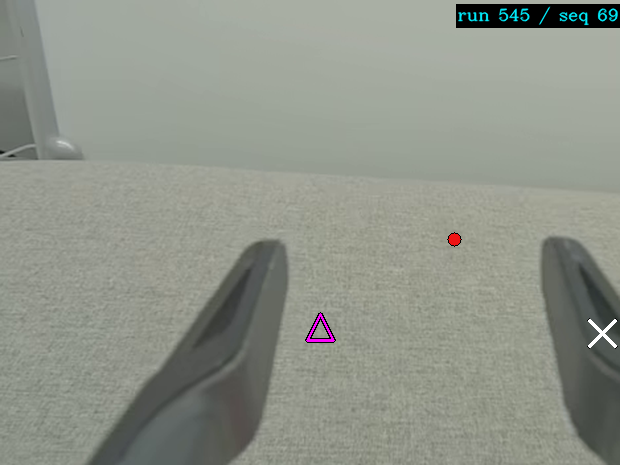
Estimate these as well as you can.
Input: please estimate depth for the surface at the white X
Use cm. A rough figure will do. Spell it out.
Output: Eight centimetres
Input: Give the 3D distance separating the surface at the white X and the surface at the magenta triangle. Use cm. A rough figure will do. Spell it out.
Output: Twenty-four centimetres
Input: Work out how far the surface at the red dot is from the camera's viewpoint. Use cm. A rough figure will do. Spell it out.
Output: Thirty-eight centimetres
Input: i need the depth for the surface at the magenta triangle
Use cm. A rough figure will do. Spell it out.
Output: Thirty-two centimetres
